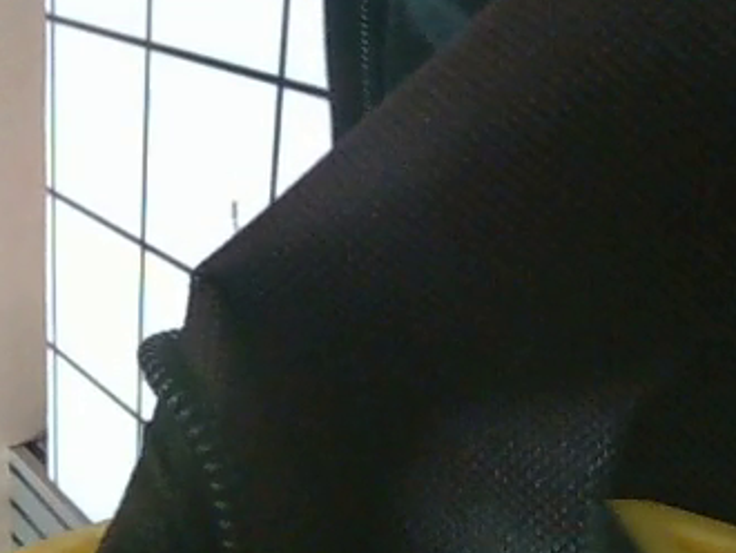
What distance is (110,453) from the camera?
0.514 m

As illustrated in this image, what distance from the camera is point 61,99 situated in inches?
19.03

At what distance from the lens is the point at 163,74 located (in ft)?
1.331

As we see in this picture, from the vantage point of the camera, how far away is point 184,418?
3.65 inches

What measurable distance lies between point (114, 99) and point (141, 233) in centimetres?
6.9

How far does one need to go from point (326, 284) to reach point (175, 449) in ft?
0.088

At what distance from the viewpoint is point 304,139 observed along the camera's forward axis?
13.53 inches

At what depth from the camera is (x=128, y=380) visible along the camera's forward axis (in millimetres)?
482

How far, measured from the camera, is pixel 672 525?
0.277 feet

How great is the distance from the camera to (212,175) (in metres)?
0.392

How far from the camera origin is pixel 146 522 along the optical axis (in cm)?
8.6

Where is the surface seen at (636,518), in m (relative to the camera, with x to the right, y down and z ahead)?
(0.026, 0.023, 0.087)

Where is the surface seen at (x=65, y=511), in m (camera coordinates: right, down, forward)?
(-0.195, 0.151, 0.576)

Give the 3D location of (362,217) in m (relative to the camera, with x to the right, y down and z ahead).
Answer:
(-0.001, -0.007, 0.105)

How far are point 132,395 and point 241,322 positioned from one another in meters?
0.400

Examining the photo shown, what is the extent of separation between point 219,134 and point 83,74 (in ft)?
0.404

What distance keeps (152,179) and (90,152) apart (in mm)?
62
